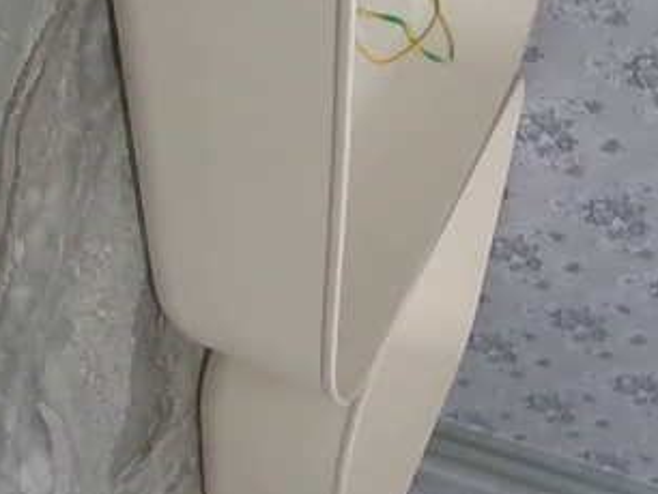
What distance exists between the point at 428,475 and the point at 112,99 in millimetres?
691

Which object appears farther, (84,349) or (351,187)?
(351,187)

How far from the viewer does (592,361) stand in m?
0.75

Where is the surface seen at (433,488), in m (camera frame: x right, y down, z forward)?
(0.105, 0.246, 0.854)

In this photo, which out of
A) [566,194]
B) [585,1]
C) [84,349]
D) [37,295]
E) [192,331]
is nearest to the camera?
[37,295]

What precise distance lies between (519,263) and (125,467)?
46.2 centimetres

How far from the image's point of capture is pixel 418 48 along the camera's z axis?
519mm

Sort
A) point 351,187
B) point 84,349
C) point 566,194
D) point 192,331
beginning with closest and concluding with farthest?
point 84,349, point 192,331, point 351,187, point 566,194

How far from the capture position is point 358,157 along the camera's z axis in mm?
442

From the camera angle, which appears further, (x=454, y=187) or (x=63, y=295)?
(x=454, y=187)

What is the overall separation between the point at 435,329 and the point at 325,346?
467mm

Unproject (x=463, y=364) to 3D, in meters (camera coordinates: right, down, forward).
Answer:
(0.126, 0.112, 0.813)

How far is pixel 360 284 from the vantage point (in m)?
0.37

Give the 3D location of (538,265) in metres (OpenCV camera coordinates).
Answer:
(0.167, 0.016, 0.708)

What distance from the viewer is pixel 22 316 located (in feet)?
0.77

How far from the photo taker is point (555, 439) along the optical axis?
83.5 centimetres

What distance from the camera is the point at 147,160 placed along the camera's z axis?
0.856ft

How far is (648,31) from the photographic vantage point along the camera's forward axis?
0.56 meters

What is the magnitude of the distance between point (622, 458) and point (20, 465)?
2.266 ft

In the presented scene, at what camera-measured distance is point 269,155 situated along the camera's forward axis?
0.776 ft

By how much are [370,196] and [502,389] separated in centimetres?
45.2

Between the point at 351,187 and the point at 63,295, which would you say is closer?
the point at 63,295

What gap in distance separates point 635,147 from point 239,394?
0.38 metres
